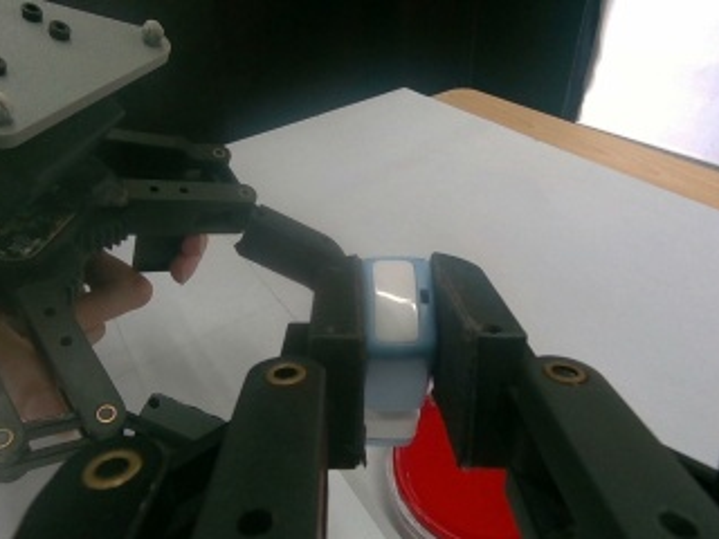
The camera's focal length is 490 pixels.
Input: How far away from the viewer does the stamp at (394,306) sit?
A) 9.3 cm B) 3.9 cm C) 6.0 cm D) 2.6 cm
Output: A
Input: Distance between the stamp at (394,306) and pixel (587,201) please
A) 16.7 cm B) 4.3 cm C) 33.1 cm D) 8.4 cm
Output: C
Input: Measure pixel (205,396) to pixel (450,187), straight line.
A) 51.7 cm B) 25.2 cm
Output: B
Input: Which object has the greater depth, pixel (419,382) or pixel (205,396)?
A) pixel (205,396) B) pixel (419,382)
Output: A
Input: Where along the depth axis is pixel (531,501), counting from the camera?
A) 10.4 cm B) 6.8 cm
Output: B
